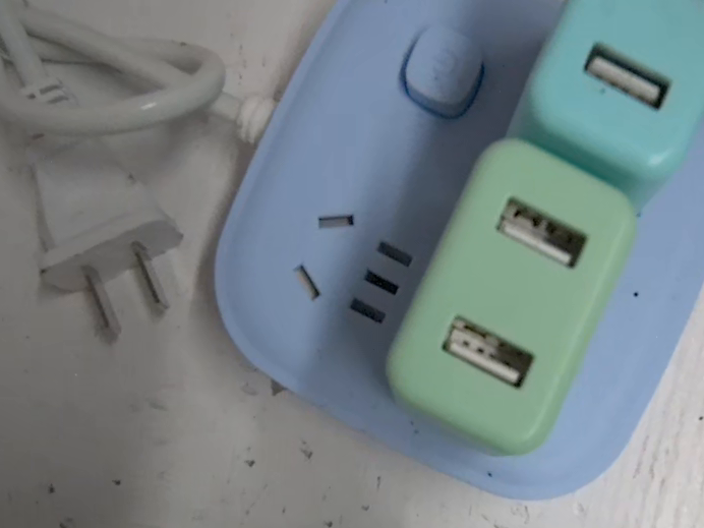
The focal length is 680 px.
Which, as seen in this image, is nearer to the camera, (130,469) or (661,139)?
(661,139)

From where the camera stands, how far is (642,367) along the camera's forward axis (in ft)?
0.445

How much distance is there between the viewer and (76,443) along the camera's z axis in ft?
0.586

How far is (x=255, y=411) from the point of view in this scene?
6.84 inches

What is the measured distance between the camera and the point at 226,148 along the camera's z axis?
0.190m

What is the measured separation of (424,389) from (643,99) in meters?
0.051

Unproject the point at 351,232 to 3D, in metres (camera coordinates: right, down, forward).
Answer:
(0.001, -0.005, 0.149)

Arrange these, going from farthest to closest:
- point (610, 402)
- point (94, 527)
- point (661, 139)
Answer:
point (94, 527)
point (610, 402)
point (661, 139)

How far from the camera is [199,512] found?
0.170 meters

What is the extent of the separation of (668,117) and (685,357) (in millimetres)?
85

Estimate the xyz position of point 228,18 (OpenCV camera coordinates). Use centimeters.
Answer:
(-3.0, -5.8, 19.8)

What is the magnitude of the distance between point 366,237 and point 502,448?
6.5 centimetres

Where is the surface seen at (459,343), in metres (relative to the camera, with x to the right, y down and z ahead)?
(0.016, 0.011, 0.100)

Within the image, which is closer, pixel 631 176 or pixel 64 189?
pixel 631 176

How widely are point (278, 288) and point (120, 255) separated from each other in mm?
51

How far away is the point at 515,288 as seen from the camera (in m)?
0.096

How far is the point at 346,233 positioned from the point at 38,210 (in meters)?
0.080

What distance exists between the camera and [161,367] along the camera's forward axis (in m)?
0.180

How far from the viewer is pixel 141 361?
18.1cm

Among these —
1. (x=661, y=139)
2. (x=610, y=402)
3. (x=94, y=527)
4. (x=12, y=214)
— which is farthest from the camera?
(x=12, y=214)

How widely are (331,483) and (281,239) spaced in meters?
0.058

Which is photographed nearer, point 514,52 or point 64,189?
point 514,52

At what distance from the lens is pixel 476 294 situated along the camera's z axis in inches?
3.81
